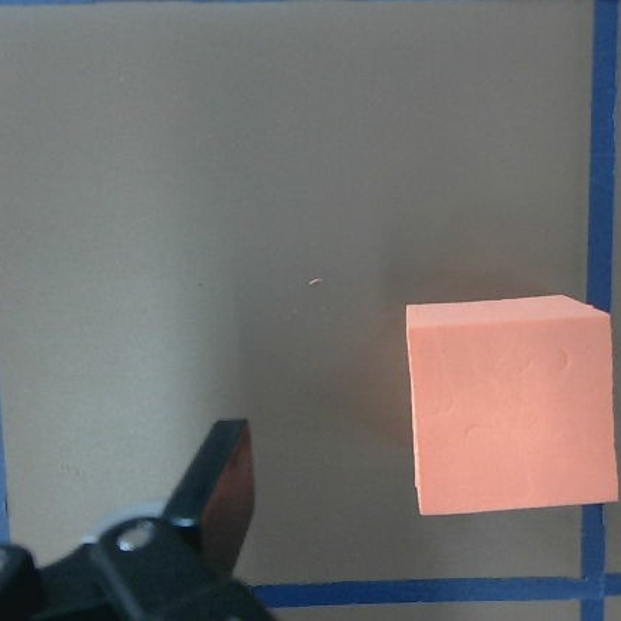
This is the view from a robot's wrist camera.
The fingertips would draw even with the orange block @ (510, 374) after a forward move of 4.6 cm.
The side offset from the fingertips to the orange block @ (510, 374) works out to 2.0 cm to the right.
